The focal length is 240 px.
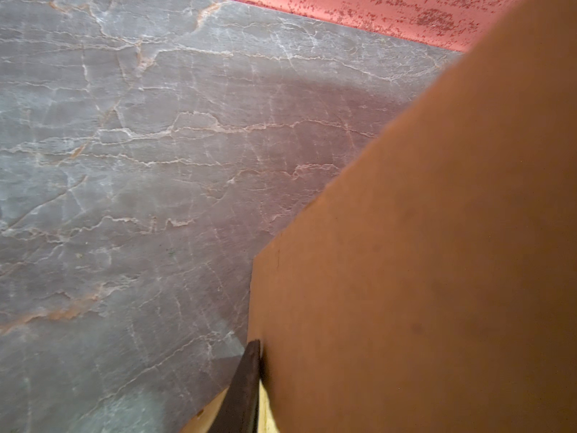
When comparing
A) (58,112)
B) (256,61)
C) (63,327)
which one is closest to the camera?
(63,327)

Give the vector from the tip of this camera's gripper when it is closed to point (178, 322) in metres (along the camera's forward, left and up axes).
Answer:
(0.037, 0.057, -0.005)

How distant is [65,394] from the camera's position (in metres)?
0.111

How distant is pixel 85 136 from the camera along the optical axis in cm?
15.0

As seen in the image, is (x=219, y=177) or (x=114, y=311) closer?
(x=114, y=311)

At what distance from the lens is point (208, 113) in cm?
18.0

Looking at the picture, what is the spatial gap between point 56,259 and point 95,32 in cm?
16.0

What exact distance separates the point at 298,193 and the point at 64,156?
15.1cm

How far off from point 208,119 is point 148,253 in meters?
0.099

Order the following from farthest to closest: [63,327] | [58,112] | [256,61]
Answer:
[256,61] → [58,112] → [63,327]

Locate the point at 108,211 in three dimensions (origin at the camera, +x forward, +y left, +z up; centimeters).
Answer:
(14.0, 10.7, 0.3)

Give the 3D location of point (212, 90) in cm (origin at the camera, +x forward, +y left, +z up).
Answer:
(18.8, 6.0, 9.2)

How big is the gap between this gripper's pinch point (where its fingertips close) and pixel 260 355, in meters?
0.009

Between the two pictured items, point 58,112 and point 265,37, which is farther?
point 265,37

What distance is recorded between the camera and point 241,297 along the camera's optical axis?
5.76 inches

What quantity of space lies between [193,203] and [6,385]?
0.116 meters

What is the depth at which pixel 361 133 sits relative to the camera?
0.217 m

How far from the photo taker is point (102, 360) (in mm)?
119

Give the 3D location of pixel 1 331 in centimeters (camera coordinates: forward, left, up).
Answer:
(11.1, 13.8, -5.2)

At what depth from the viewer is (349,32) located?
257mm

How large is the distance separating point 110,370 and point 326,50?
11.15 inches

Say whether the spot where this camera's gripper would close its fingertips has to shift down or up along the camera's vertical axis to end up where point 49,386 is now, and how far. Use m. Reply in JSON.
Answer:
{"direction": "down", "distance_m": 0.026}

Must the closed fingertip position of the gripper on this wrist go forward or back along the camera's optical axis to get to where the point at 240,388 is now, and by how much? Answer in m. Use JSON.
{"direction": "back", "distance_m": 0.025}

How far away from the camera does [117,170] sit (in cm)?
14.9

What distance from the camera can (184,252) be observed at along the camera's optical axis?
5.71 inches

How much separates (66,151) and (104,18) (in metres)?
0.113

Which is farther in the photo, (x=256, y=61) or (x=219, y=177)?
(x=256, y=61)
